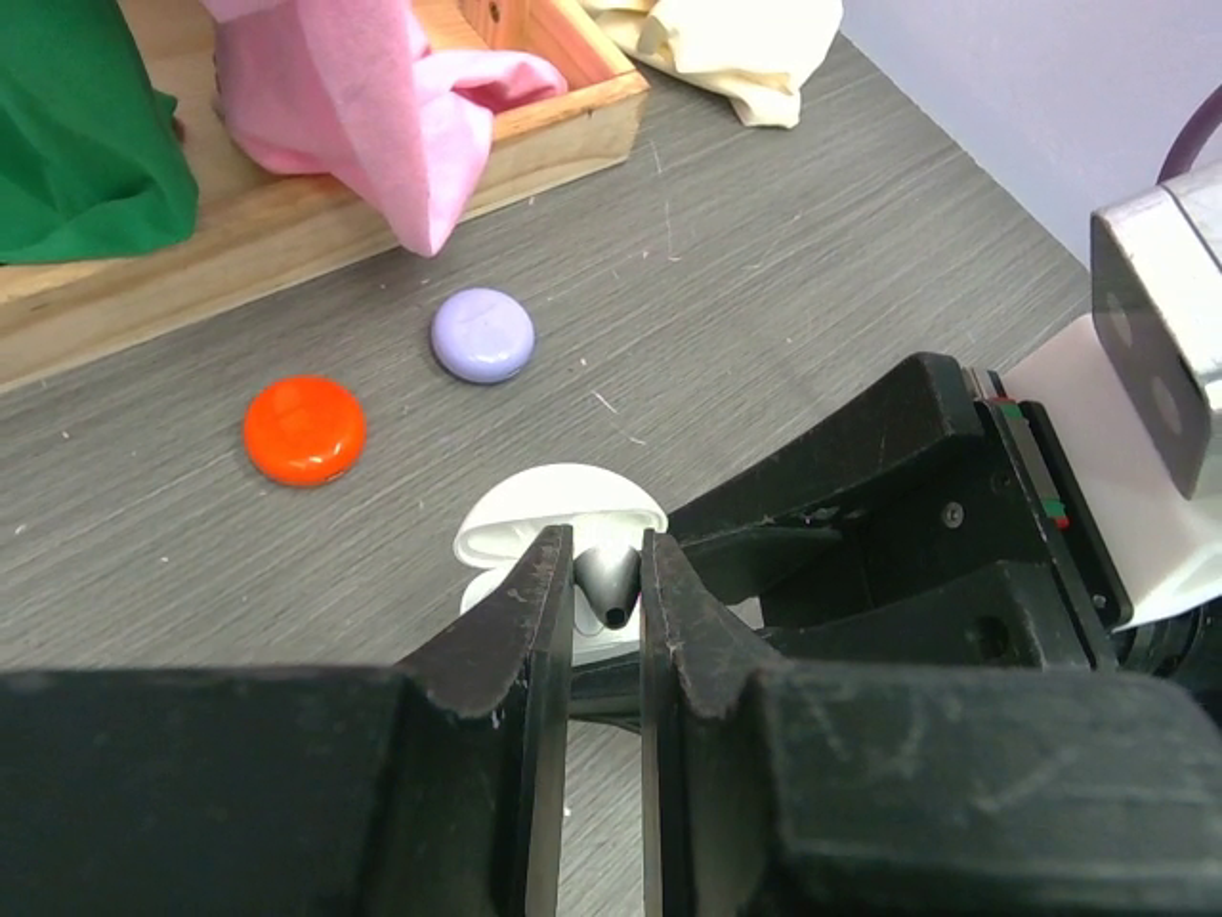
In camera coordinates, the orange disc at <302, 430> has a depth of 0.311 meters.
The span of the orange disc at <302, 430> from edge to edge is 0.048 meters.
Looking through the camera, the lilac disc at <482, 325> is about 0.355 meters away.
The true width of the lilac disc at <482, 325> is 0.048 meters.
